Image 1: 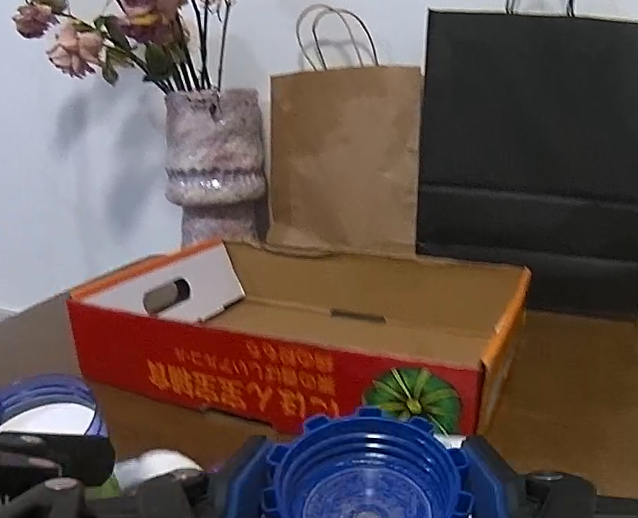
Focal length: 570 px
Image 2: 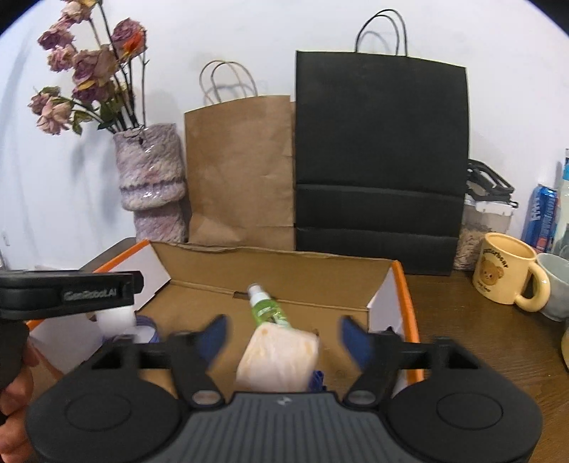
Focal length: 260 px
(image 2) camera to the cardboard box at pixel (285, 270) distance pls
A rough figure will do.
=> 30 centimetres.
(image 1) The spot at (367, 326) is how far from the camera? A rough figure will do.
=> 55 centimetres.
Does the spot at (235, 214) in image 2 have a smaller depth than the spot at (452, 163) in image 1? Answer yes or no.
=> Yes.
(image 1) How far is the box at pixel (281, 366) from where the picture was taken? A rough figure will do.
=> 35 centimetres.
